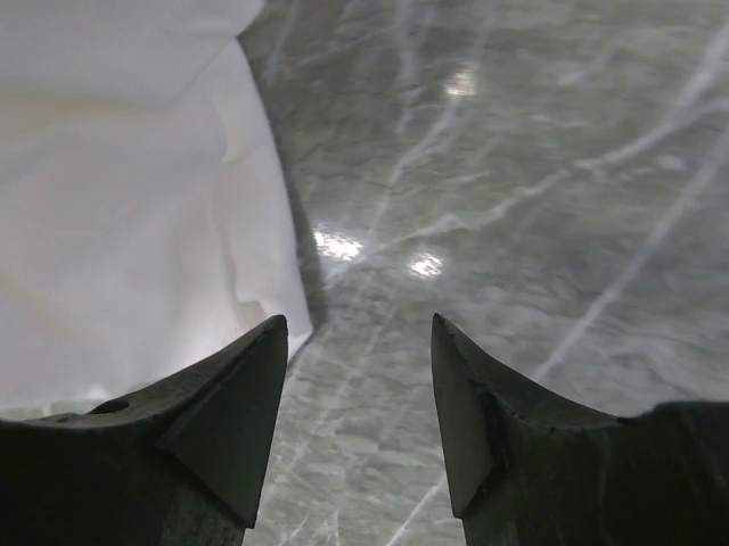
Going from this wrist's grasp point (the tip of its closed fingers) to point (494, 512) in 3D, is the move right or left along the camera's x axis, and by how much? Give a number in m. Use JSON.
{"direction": "right", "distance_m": 0.026}

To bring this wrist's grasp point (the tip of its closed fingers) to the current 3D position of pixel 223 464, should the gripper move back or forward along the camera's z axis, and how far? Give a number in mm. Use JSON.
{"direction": "back", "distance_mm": 60}

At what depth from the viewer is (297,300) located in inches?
9.71

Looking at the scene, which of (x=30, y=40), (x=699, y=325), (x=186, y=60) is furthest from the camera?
(x=30, y=40)

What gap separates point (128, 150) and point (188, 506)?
0.226 m

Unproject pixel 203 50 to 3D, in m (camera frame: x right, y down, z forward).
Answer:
(-0.082, -0.107, 0.215)

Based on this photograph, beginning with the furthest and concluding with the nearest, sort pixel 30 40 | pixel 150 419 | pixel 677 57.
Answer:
1. pixel 30 40
2. pixel 677 57
3. pixel 150 419

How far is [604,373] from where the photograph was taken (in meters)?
0.200

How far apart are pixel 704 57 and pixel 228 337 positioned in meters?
0.260

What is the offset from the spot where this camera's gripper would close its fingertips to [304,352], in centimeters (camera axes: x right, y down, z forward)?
(-3.4, 2.8, 10.8)

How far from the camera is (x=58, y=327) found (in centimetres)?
31.5

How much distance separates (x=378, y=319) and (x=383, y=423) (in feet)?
0.213

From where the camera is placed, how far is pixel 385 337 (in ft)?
0.771

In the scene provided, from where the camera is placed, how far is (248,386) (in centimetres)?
10.5

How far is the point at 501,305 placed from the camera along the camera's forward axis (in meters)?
0.207

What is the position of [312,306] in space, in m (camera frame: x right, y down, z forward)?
(-0.033, 0.019, 0.245)

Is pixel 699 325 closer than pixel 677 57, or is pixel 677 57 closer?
pixel 677 57

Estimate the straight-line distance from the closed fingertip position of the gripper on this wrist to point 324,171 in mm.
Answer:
97

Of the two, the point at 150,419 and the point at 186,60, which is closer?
the point at 150,419

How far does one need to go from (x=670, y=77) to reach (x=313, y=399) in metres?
0.230

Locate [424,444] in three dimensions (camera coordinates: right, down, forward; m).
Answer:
(0.028, 0.096, 0.248)

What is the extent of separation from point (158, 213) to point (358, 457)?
185 mm

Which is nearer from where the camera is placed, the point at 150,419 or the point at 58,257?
the point at 150,419

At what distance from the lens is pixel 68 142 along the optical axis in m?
0.260

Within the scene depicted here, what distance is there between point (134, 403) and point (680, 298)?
195mm

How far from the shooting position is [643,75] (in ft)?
0.529

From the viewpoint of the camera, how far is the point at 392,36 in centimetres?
18.8
